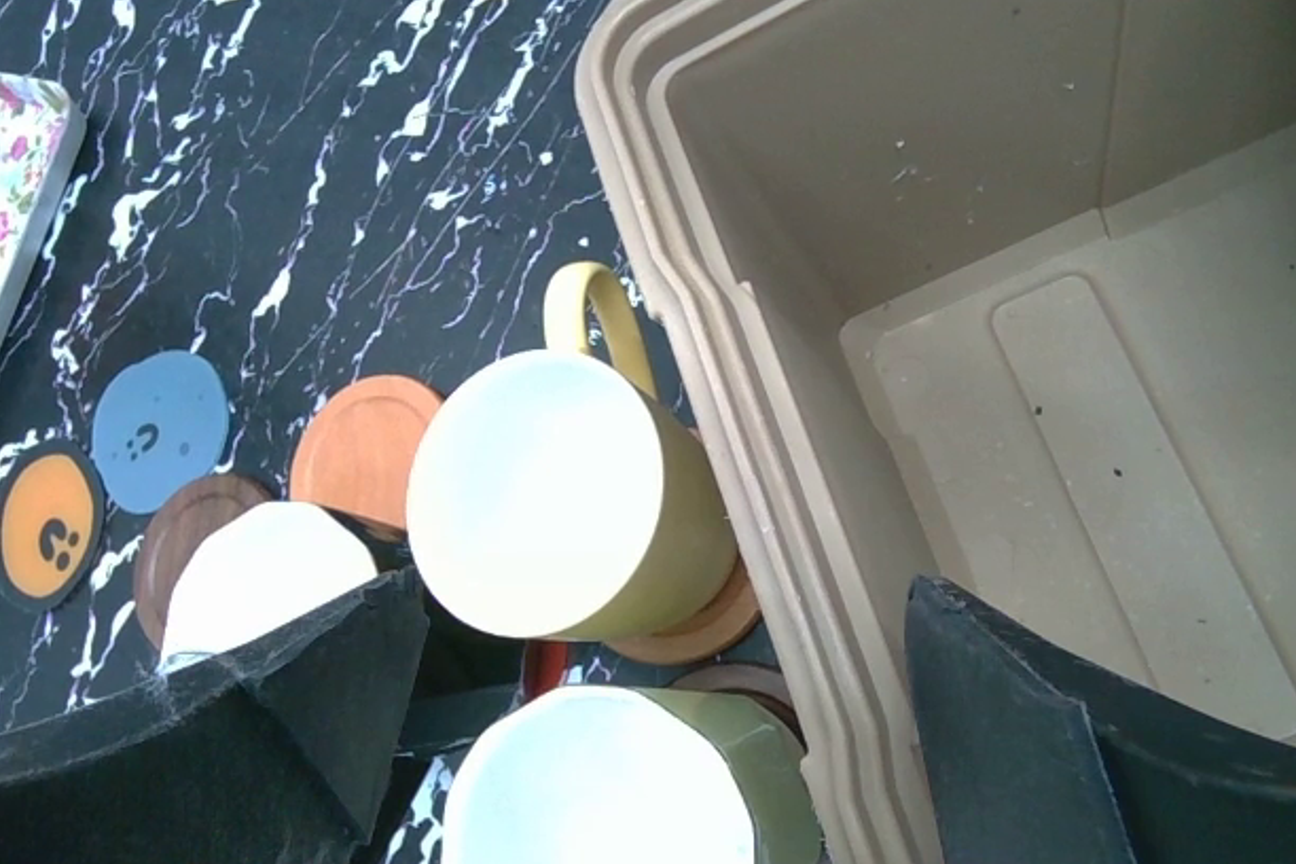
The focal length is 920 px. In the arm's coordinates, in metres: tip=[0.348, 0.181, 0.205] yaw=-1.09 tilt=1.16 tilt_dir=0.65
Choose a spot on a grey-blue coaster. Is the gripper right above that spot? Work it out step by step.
Grey-blue coaster: pixel (164, 407)
Spot straight below the gripper: (867, 661)
Error right in the picture: about -0.345 m
Error up in the picture: about 0.137 m
Picture right, in the arm's axes = (cos(yaw), sin(yaw)) = (cos(-1.09), sin(-1.09)) = (0.462, -0.887)
Picture up, in the arm's axes = (-sin(yaw), cos(yaw)) = (0.887, 0.462)
Move = error right * picture right + error up * picture up = -0.345 * (0.462, -0.887) + 0.137 * (0.887, 0.462) = (-0.038, 0.369) m
Target = tip + move = (0.348, 0.181) + (-0.038, 0.369) = (0.310, 0.550) m
Length of the move = sqrt((-0.038)^2 + 0.369^2) = 0.371 m
Lined up (within 0.02 m)? 0.371 >= 0.02, so no
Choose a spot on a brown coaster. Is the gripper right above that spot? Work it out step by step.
Brown coaster: pixel (219, 496)
Spot straight below the gripper: (867, 661)
Error right in the picture: about -0.297 m
Error up in the picture: about 0.085 m
Picture right, in the arm's axes = (cos(yaw), sin(yaw)) = (cos(-1.09), sin(-1.09)) = (0.462, -0.887)
Picture up, in the arm's axes = (-sin(yaw), cos(yaw)) = (0.887, 0.462)
Move = error right * picture right + error up * picture up = -0.297 * (0.462, -0.887) + 0.085 * (0.887, 0.462) = (-0.062, 0.303) m
Target = tip + move = (0.348, 0.181) + (-0.062, 0.303) = (0.286, 0.484) m
Length of the move = sqrt((-0.062)^2 + 0.303^2) = 0.309 m
Lined up (within 0.02 m)? 0.309 >= 0.02, so no
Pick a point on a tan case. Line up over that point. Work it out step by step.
Tan case: pixel (1110, 242)
Spot straight below the gripper: (867, 661)
Error right in the picture: about 0.095 m
Error up in the picture: about 0.138 m
Picture right, in the arm's axes = (cos(yaw), sin(yaw)) = (cos(-1.09), sin(-1.09)) = (0.462, -0.887)
Picture up, in the arm's axes = (-sin(yaw), cos(yaw)) = (0.887, 0.462)
Move = error right * picture right + error up * picture up = 0.095 * (0.462, -0.887) + 0.138 * (0.887, 0.462) = (0.166, -0.021) m
Target = tip + move = (0.348, 0.181) + (0.166, -0.021) = (0.514, 0.160) m
Length of the move = sqrt(0.166^2 + (-0.021)^2) = 0.167 m
Lined up to begin with (within 0.02 m)? 0.167 >= 0.02, so no
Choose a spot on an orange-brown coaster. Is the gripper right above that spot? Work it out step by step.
Orange-brown coaster: pixel (363, 435)
Spot straight below the gripper: (867, 661)
Error right in the picture: about -0.216 m
Error up in the picture: about 0.106 m
Picture right, in the arm's axes = (cos(yaw), sin(yaw)) = (cos(-1.09), sin(-1.09)) = (0.462, -0.887)
Picture up, in the arm's axes = (-sin(yaw), cos(yaw)) = (0.887, 0.462)
Move = error right * picture right + error up * picture up = -0.216 * (0.462, -0.887) + 0.106 * (0.887, 0.462) = (-0.006, 0.241) m
Target = tip + move = (0.348, 0.181) + (-0.006, 0.241) = (0.342, 0.422) m
Length of the move = sqrt((-0.006)^2 + 0.241^2) = 0.241 m
Lined up (within 0.02 m)? 0.241 >= 0.02, so no
